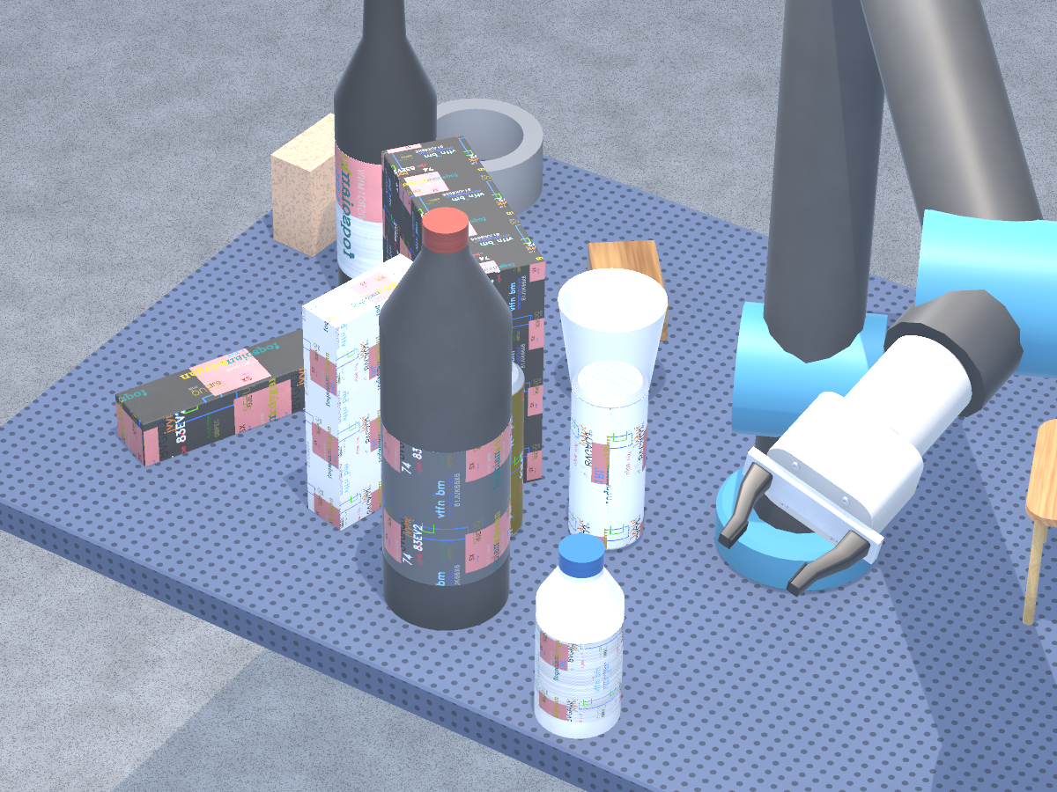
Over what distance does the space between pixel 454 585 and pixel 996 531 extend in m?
0.401

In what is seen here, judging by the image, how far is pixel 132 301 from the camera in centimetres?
421.5

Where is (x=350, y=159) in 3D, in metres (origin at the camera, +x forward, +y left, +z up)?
(2.749, 0.132, 0.174)

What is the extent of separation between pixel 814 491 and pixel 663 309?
0.673m

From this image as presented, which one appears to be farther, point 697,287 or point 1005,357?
point 697,287

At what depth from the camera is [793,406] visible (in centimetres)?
250.9

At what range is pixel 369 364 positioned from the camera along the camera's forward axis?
2.574m

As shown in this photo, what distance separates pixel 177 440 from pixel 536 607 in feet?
1.267

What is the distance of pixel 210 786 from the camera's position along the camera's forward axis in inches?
141.03

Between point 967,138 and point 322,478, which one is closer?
point 967,138

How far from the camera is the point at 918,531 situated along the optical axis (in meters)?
2.646

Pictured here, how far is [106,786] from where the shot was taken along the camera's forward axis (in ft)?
11.747

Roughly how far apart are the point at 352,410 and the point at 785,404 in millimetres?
304

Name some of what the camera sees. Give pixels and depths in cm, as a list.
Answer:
- cup (612, 319): 276.8 cm
- bottle (579, 642): 241.7 cm

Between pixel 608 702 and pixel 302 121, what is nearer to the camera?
pixel 608 702

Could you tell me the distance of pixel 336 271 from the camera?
2.891 meters

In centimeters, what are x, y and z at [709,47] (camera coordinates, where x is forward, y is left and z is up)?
(466.3, -22.7, 43.7)

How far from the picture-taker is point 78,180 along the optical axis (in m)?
4.408
